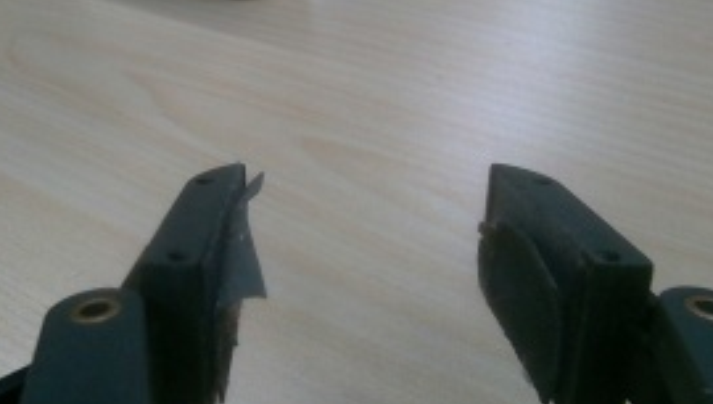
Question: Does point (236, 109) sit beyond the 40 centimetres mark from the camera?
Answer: No.

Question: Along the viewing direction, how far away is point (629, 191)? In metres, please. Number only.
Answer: 0.195

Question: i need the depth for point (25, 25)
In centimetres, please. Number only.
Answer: 25.8

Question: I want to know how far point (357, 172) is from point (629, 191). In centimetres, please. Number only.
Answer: 8.9

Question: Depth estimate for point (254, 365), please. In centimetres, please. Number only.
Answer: 14.0

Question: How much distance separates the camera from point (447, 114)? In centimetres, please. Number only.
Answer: 22.1

